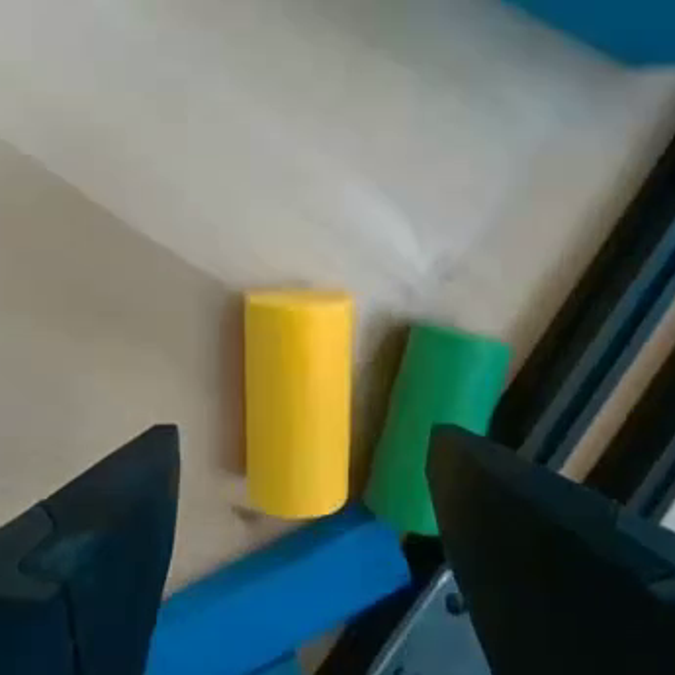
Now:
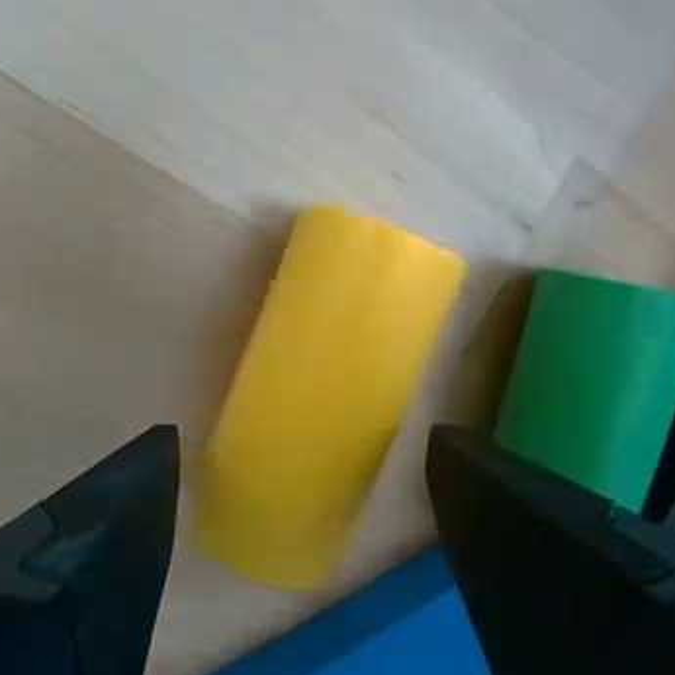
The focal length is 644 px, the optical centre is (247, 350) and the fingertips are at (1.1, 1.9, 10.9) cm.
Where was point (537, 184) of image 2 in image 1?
[415, 264]
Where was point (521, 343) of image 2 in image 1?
[399, 374]
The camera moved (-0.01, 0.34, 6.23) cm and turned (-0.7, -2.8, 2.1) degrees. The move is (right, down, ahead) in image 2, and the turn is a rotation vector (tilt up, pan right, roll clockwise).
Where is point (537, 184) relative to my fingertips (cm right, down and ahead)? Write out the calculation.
In image 1: (415, 264)
Lens distortion: small
Corrected for the turn = (415, 264) rotated by (0.7, 2.8, -2.1) degrees = (446, 248)
Disparity in x = 446 - 537 = -91 px
Pixels from centre = 446 - 247 = 199 px
Depth = (focal length * move right - pixels from centre * move ahead) / disparity = (644 * (-0.01) - 199 * 6.23) / (-91) = (-6.44 - 1239.77) / (-91) = -1246.21 / (-91) = 13.7 cm
Right of the camera = (x - centre x) * depth / focal length = (537 - 247) * 13.7 / 644 = 6.2 cm
Down from the camera = (y - centre y) * depth / focal length = (184 - 350) * 13.7 / 644 = -3.5 cm
From the fingertips = (right, down, depth) - fingertips = (6.2, -3.5, 13.7) - (1.1, 1.9, 10.9) = (5.1, -5.4, 2.8) cm
Between the fingers? no
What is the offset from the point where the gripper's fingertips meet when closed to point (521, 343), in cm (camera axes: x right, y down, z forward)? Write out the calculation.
In image 1: (399, 374)
Lens distortion: small
Corrected for the turn = (399, 374) rotated by (0.7, 2.8, -2.1) degrees = (433, 360)
Disparity in x = 433 - 521 = -88 px
Pixels from centre = 433 - 247 = 186 px
Depth = (focal length * move right - pixels from centre * move ahead) / disparity = (644 * (-0.01) - 186 * 6.23) / (-88) = (-6.44 - 1158.78) / (-88) = -1165.22 / (-88) = 13.2 cm
Right of the camera = (x - centre x) * depth / focal length = (521 - 247) * 13.2 / 644 = 5.6 cm
Down from the camera = (y - centre y) * depth / focal length = (343 - 350) * 13.2 / 644 = -0.1 cm
From the fingertips = (right, down, depth) - fingertips = (5.6, -0.1, 13.2) - (1.1, 1.9, 10.9) = (4.5, -2.0, 2.3) cm
Between the fingers? no
